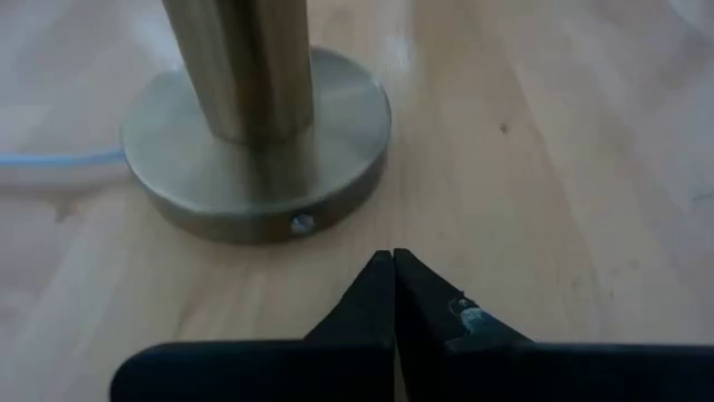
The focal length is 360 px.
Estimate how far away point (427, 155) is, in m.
0.15
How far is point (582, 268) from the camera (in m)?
0.12
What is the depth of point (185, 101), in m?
0.14
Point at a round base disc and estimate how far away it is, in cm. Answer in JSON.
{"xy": [243, 194], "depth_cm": 11.4}
